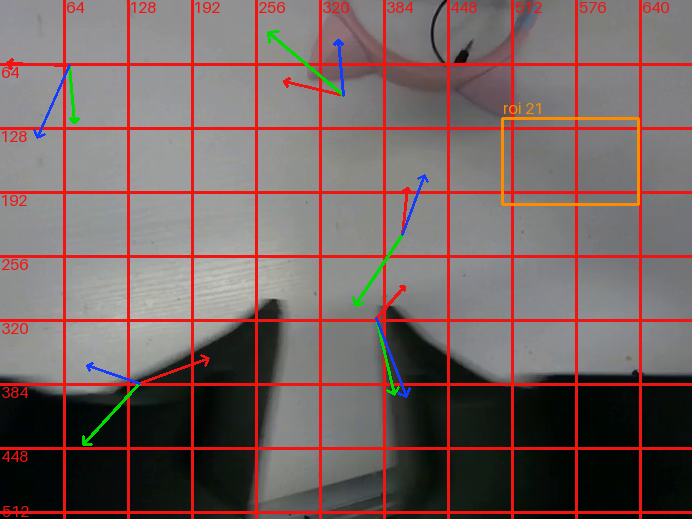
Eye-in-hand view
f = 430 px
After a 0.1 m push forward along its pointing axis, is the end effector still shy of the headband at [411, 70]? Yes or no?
yes
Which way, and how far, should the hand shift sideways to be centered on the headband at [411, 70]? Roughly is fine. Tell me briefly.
Approximately 0.05 m to the right.
